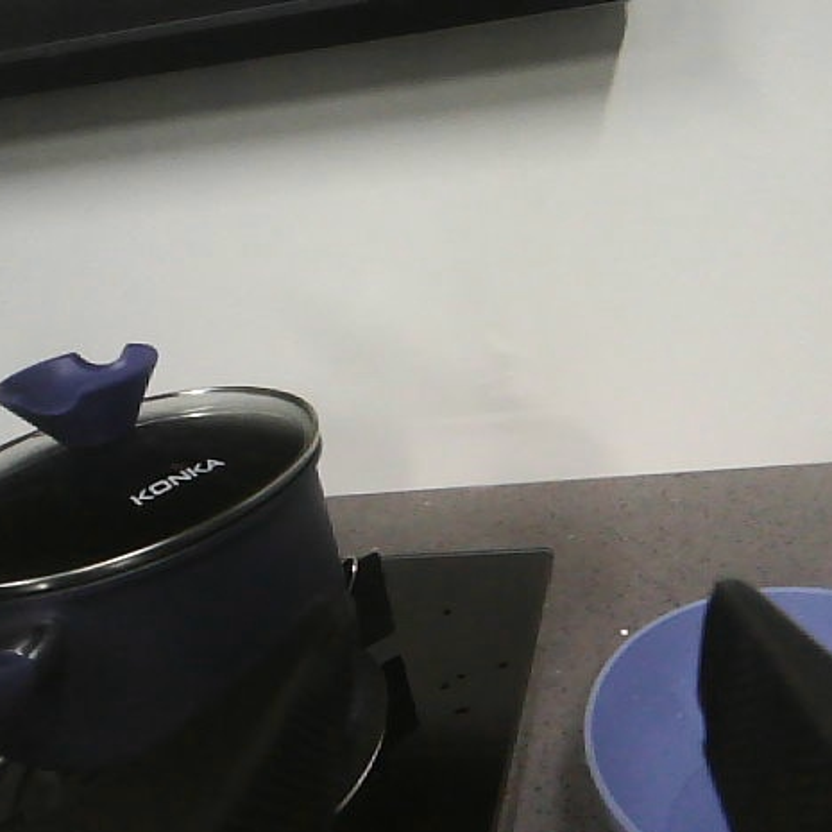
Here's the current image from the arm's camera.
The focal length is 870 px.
camera-to-blue knob at pixel <84, 403> distance (cm) ... 33.6
the blue knob at pixel <84, 403> offset from gripper (L/R) (cm; use signs: + is left) ... +16.9
